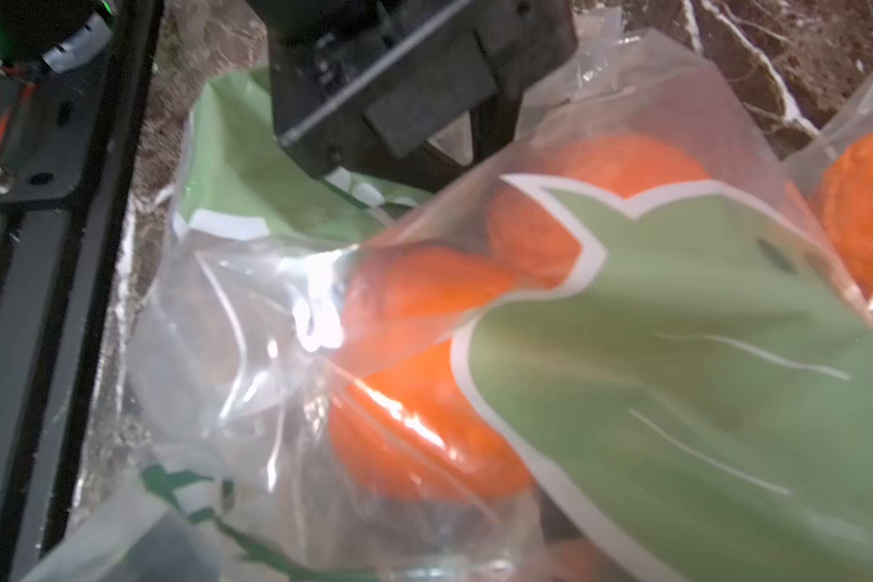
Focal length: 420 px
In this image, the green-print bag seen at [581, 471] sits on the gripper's right.
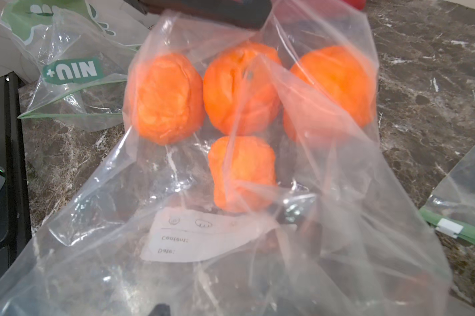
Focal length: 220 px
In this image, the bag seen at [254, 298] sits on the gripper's right.
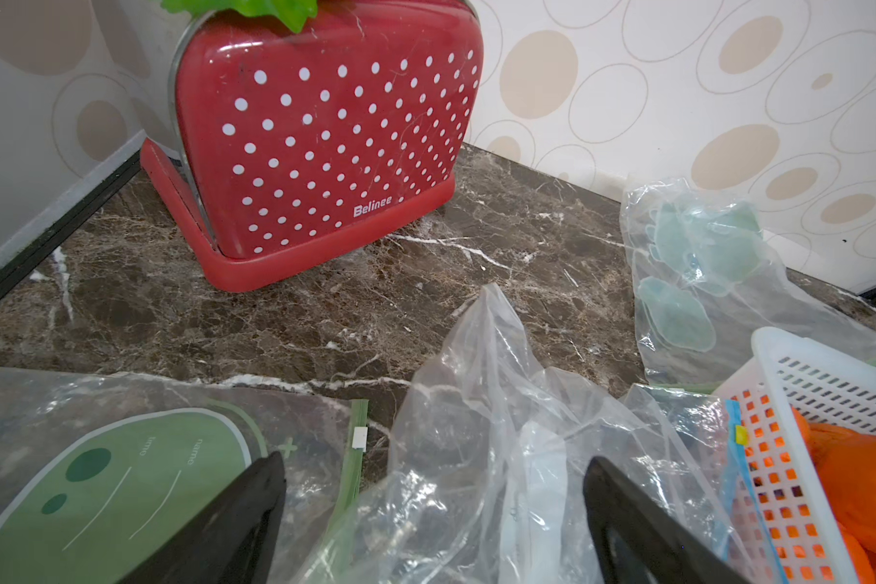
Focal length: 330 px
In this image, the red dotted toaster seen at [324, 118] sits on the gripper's left.
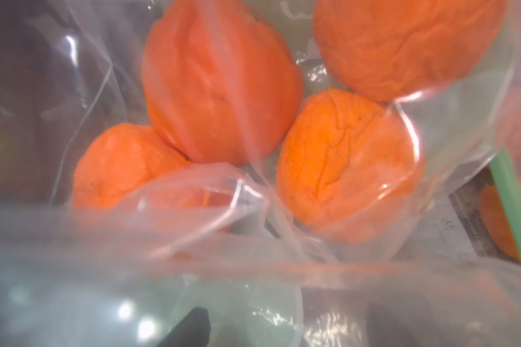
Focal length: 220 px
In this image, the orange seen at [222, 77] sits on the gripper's left.
